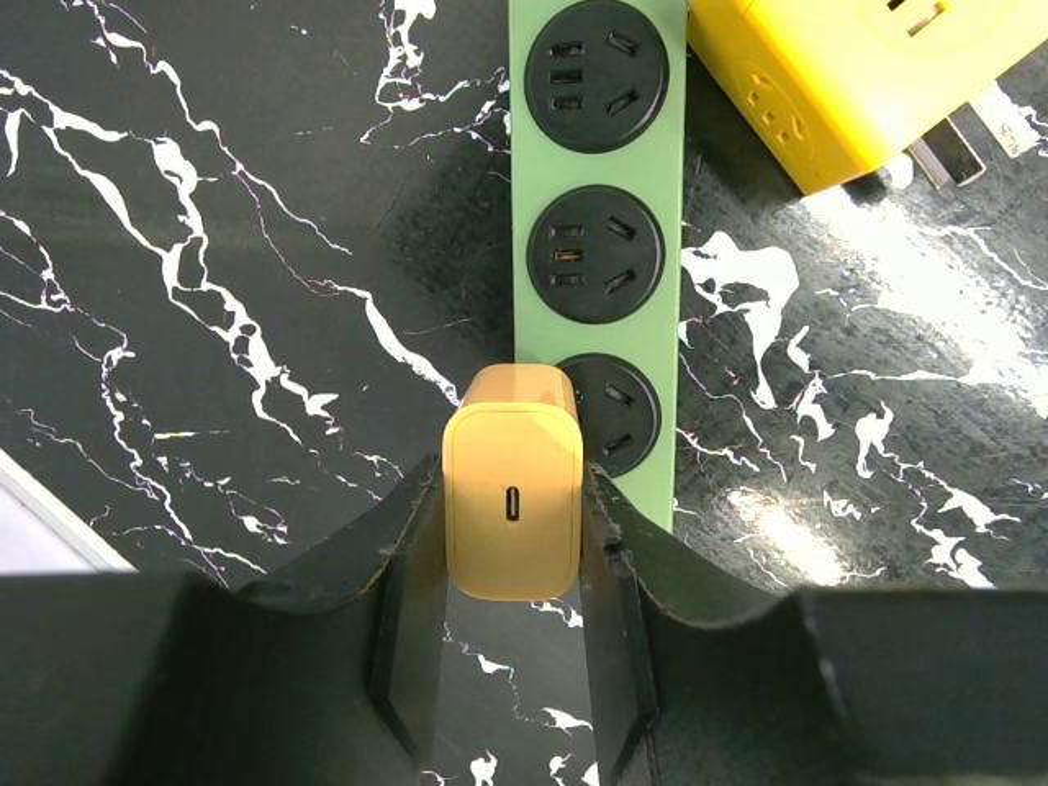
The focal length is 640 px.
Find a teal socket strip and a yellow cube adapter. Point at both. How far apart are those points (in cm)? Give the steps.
Teal socket strip: pixel (645, 167), depth ≈ 16.4 cm
Yellow cube adapter: pixel (514, 459), depth ≈ 12.5 cm
Offset across the image ≈ 7.8 cm
Depth offset = 16.4 − 12.5 = 3.9 cm
Straight-line distance = √(offset across the image² + depth offset²) = √(7.8² + 3.9²) = 8.7 cm
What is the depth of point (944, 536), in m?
0.199
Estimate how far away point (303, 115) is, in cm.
20.6
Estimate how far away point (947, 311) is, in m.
0.186
